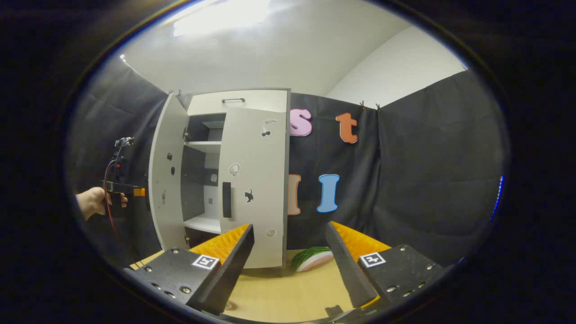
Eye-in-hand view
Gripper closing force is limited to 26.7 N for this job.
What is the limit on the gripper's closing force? 26.7 N
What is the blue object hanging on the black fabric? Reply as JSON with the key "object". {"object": "letter I"}
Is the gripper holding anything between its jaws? No, nothing
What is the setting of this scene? It is an indoor space enclosed by black fabric, with a pale wood surface at the bottom.
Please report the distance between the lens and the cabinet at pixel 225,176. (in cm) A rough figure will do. Approx. 54 cm.
